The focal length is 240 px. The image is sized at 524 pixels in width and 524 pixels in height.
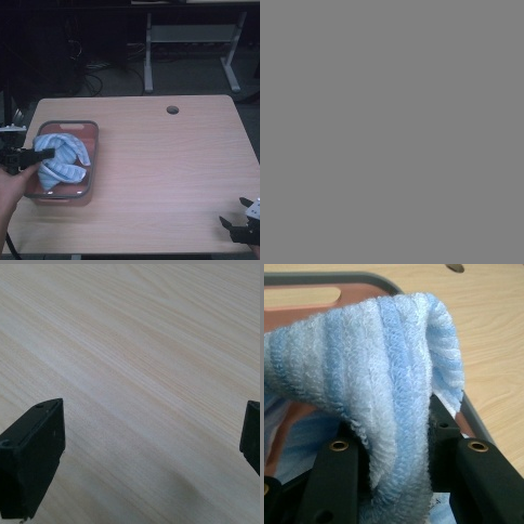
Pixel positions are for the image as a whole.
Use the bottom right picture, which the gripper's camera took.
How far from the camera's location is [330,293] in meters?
0.330

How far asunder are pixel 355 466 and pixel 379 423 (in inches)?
0.66

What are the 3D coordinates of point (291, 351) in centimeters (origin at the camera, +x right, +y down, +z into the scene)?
(-3.5, -1.5, 7.7)

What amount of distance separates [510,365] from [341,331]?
1.281 feet

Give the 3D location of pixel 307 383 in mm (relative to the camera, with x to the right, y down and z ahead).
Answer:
(-29, -4, 78)

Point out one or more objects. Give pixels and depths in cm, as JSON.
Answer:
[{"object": "towel", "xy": [382, 384], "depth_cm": 7.7}]

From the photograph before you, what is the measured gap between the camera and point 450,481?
81 mm

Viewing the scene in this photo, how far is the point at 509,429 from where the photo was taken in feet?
1.097

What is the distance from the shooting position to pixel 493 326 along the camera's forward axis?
17.43 inches

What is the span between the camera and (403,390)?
78mm

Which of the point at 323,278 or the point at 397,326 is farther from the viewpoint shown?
the point at 323,278

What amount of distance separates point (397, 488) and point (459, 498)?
0.062 feet

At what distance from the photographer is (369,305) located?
0.080 meters

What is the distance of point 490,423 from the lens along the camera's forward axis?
1.070ft

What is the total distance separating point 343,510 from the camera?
0.160ft

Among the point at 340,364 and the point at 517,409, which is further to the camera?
the point at 517,409

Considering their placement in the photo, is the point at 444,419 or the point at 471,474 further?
the point at 444,419

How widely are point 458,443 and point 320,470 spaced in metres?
0.044
